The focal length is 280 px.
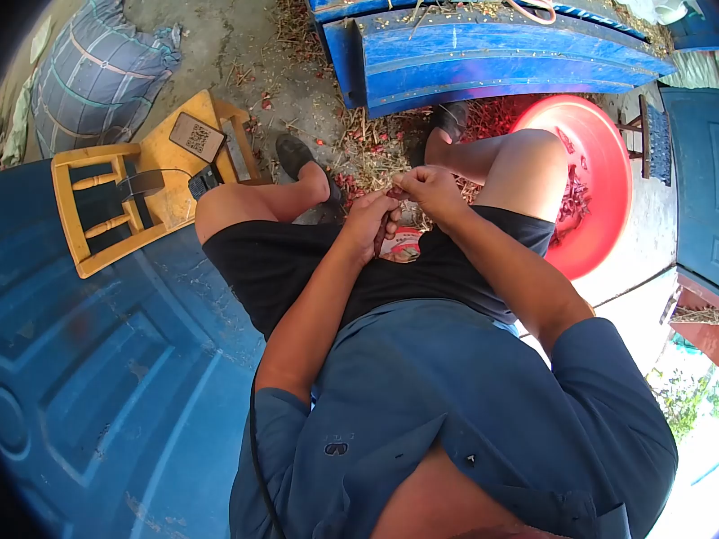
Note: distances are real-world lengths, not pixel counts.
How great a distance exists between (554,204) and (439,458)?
403mm

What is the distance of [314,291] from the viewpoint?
39.1 cm

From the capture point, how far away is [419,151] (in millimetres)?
801

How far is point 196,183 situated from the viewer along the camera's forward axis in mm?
503

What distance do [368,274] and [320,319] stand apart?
0.121m

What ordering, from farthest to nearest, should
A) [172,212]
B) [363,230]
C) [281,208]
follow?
1. [172,212]
2. [281,208]
3. [363,230]

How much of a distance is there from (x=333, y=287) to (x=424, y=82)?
1.255 feet

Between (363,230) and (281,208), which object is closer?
(363,230)

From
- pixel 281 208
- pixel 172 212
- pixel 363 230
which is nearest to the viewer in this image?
pixel 363 230

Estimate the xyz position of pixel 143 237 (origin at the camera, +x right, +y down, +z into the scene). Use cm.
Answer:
(-52.1, -7.3, 50.7)

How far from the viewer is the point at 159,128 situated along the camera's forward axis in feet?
1.617

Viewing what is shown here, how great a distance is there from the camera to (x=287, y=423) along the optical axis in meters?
0.275

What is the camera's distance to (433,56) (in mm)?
317

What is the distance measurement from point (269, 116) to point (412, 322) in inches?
30.89

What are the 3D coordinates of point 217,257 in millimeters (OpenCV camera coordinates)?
(-226, -19, 396)

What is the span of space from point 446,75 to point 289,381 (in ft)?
1.810

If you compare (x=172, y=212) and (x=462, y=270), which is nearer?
(x=462, y=270)

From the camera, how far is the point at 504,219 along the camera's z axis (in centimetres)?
39.8

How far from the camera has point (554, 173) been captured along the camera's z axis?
0.339m

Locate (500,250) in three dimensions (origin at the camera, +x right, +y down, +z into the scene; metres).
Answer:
(0.191, -0.026, 0.342)

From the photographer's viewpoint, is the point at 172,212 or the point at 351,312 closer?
the point at 351,312

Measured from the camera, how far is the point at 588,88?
0.439 meters

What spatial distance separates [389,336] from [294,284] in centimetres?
18.9
